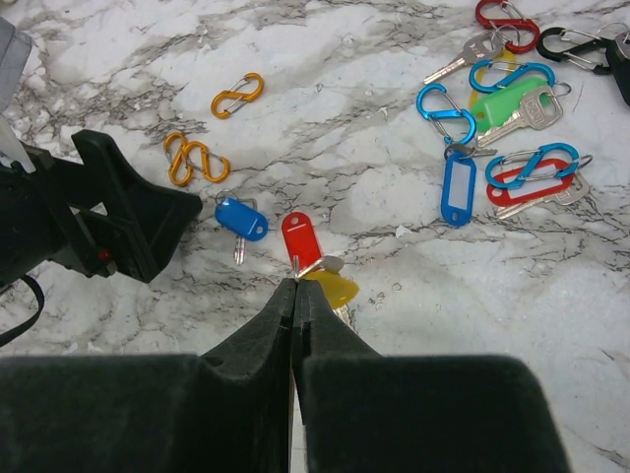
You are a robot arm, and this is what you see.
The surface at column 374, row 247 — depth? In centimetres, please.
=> Roughly 26.4 centimetres.
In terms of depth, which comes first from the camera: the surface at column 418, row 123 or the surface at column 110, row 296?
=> The surface at column 418, row 123.
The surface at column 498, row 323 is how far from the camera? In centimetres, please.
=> Roughly 22.9 centimetres.
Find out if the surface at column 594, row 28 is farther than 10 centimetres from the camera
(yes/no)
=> Yes.
